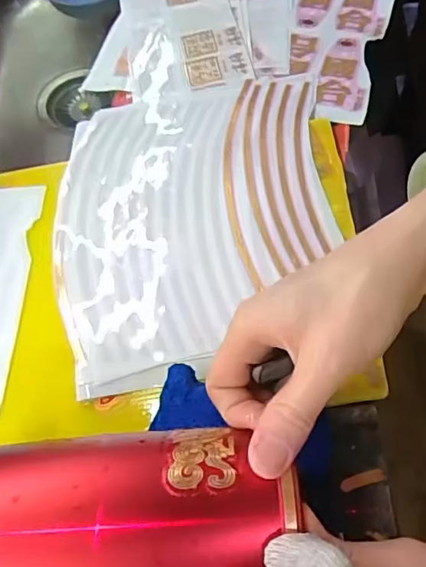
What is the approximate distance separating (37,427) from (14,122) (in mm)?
412

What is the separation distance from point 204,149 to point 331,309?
253mm

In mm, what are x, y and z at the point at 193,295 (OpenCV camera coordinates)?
(-11, 9, 379)

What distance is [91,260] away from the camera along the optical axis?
401 mm

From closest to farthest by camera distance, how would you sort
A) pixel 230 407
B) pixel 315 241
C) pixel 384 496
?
pixel 230 407, pixel 384 496, pixel 315 241

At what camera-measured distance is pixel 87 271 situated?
40.0 cm

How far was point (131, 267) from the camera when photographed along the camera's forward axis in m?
0.397

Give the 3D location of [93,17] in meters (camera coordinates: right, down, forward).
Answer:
(-0.143, -0.336, 0.670)

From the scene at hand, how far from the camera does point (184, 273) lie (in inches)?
15.30

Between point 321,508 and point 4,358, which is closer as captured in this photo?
point 321,508

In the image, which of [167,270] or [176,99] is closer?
[167,270]

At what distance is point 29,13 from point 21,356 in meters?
0.532

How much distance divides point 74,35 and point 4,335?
20.26 inches

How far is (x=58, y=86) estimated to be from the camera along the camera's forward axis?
669 mm

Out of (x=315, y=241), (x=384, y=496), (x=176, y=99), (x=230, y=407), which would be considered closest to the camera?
(x=230, y=407)

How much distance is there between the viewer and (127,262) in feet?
1.311

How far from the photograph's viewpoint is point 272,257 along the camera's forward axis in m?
0.373

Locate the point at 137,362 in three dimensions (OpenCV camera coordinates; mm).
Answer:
(-49, 56, 366)

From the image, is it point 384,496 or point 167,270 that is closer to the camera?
point 384,496

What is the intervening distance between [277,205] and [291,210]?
1.2 centimetres

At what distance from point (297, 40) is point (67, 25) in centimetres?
39.4

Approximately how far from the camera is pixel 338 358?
213 millimetres

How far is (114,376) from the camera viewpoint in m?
0.364
